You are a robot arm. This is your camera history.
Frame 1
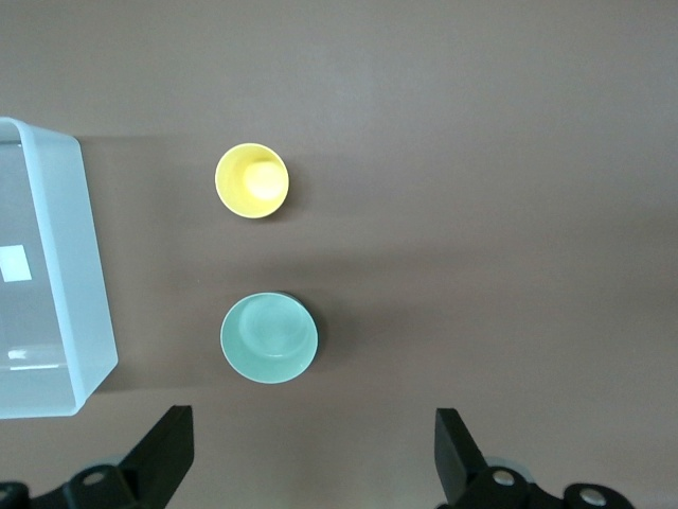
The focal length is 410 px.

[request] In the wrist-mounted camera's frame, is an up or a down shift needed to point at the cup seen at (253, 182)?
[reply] up
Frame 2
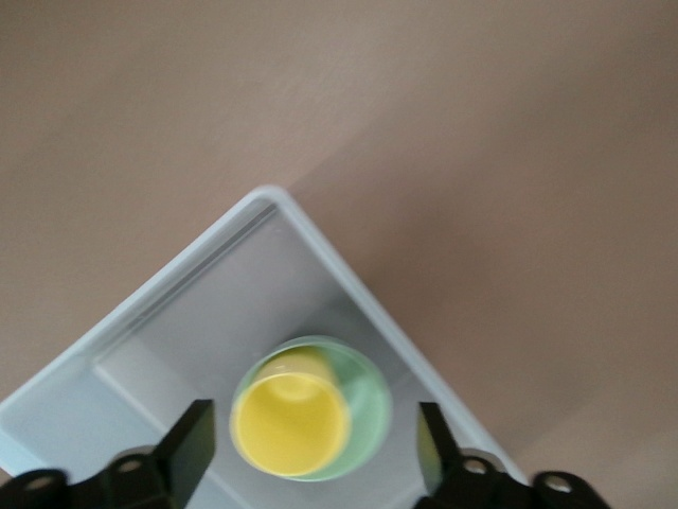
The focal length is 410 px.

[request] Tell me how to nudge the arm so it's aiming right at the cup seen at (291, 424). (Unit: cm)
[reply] left: 2.7 centimetres, down: 6.9 centimetres
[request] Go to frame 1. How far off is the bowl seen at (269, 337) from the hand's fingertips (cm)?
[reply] 40.2 centimetres
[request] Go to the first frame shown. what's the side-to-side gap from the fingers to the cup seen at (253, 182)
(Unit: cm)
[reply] left: 9.8 centimetres
